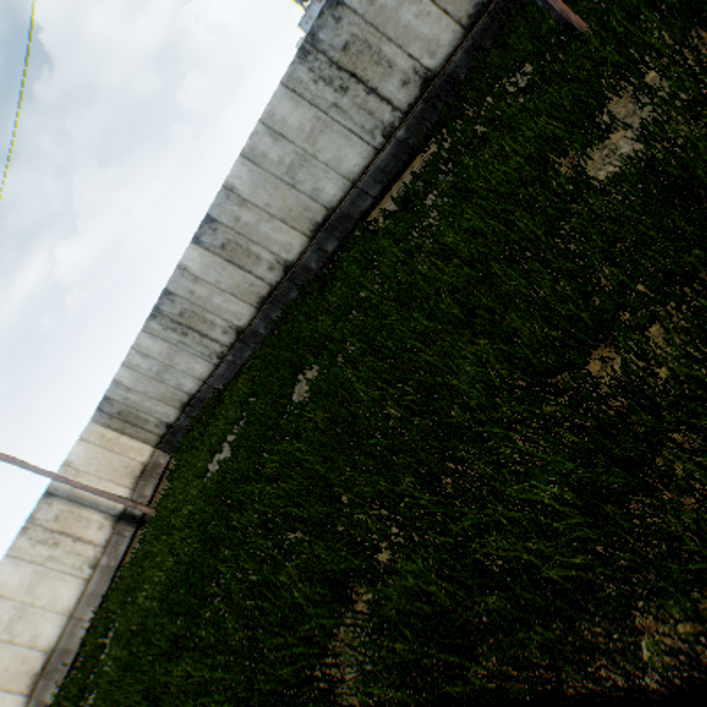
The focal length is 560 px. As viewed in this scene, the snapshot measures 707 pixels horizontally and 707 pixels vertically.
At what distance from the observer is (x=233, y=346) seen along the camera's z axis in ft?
69.0

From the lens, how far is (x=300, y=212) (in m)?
16.3

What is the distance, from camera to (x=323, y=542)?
7.56 m

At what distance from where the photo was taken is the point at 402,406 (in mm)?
7311

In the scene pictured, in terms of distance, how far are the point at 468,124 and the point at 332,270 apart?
17.5ft

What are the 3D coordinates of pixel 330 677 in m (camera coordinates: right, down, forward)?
(-0.20, 3.25, 6.06)

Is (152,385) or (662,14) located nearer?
(662,14)

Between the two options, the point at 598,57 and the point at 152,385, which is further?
the point at 152,385

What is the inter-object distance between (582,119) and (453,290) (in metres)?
2.75

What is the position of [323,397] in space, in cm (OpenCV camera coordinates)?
(-50, 76, 1045)

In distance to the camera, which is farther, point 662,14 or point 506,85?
point 506,85

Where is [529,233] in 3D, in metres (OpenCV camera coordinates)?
(1.97, -1.35, 6.04)

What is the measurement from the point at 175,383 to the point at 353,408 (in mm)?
16194

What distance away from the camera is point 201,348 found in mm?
21368

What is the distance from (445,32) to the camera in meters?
12.1

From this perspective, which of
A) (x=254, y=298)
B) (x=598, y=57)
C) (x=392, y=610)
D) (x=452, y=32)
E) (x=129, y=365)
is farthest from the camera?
(x=129, y=365)

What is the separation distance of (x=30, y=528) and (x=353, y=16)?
829 inches

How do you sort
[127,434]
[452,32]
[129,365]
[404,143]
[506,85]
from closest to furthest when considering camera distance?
[506,85] → [452,32] → [404,143] → [129,365] → [127,434]

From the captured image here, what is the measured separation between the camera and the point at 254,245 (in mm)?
17496

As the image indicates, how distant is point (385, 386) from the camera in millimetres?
7484

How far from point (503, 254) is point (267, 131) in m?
10.1

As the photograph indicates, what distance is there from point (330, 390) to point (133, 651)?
861 cm

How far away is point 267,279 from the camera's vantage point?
18.4m
